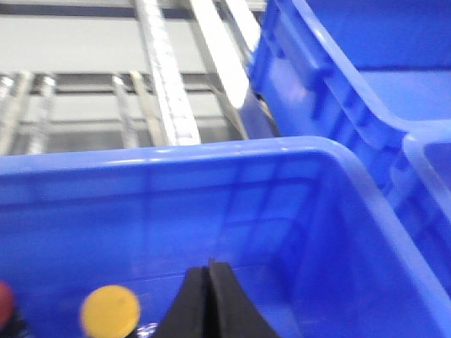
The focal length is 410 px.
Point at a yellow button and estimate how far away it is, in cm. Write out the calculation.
Position in the image: (111, 309)
Endpoints: (81, 314), (140, 314)
Apparent size = 140 - 81 = 59 px
True size ≈ 3.8 cm
Distance = focal length × true size / apparent size = 410 × 3.8 / 59 = 26.4 cm
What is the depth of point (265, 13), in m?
0.507
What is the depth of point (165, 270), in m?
0.365
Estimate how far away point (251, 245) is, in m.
0.367
